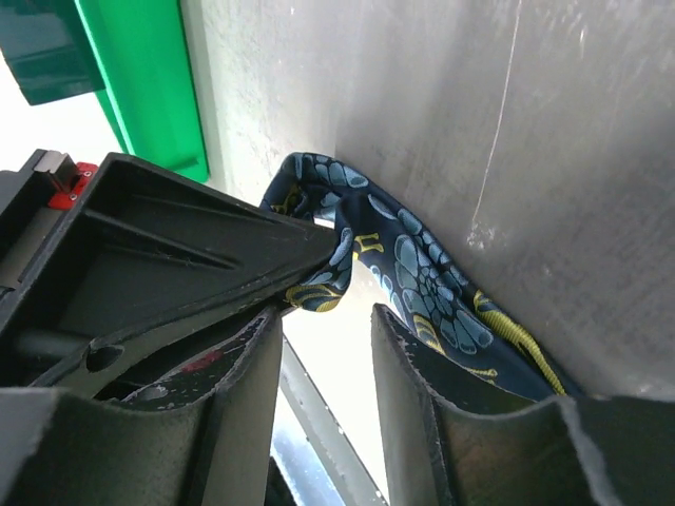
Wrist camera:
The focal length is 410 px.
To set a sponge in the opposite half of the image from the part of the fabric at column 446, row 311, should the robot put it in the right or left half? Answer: Left.
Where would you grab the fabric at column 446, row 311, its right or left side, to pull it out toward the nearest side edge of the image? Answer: Right.
